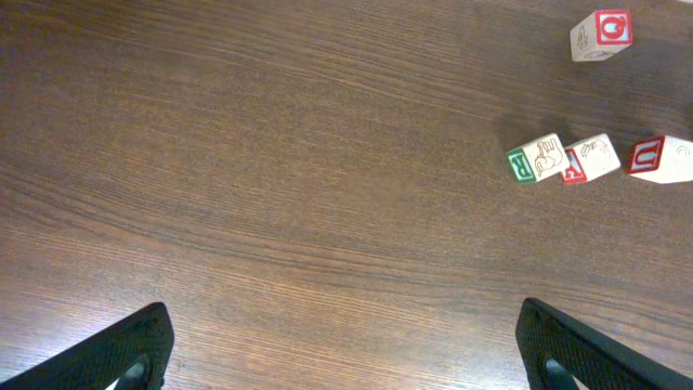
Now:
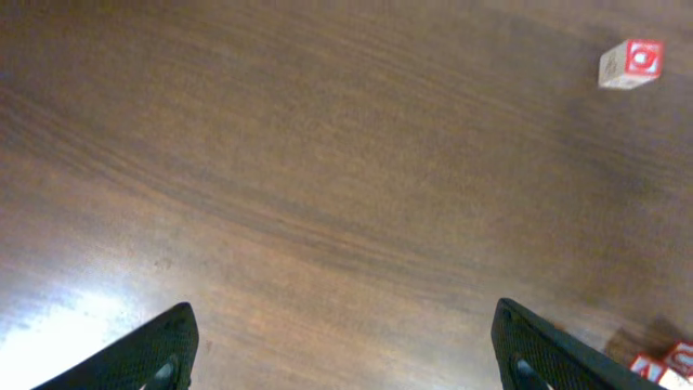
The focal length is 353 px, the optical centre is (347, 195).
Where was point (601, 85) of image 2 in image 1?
[575, 59]
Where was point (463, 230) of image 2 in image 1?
[458, 227]
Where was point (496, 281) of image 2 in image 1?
[499, 275]
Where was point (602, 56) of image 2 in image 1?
[571, 31]
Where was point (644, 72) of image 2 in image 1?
[617, 41]
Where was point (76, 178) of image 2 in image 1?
[42, 231]
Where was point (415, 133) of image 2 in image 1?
[393, 135]
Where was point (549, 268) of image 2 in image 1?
[552, 254]
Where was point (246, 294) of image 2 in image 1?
[240, 328]
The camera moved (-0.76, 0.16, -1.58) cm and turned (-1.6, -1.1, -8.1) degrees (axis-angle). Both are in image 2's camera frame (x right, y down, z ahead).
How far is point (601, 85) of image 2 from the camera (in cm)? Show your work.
Match in image 1: (575, 59)
Lens distortion: small
With the camera's turn undone = (575, 59) rotated by (1.6, 1.1, 8.1) degrees = (605, 81)
Shift in x = 605 - 601 = 4 px, too small to triangulate
Depth ≈ 32.1 cm
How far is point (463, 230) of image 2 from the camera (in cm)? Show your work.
Match in image 1: (458, 227)
Lens distortion: small
With the camera's turn undone = (458, 227) rotated by (1.6, 1.1, 8.1) degrees = (460, 233)
Shift in x = 460 - 463 = -3 px, too small to triangulate
Depth ≈ 31.8 cm
